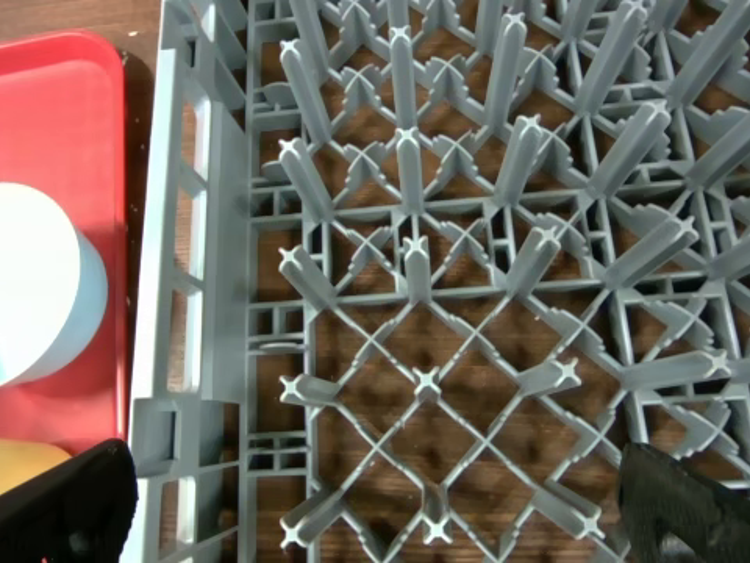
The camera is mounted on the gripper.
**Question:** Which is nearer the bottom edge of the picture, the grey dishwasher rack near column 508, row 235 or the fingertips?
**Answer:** The fingertips.

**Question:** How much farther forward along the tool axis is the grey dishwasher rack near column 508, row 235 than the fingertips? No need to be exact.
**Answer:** 20 centimetres.

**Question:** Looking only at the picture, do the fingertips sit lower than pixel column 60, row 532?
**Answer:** No.

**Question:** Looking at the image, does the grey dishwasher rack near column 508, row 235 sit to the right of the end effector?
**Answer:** Yes.

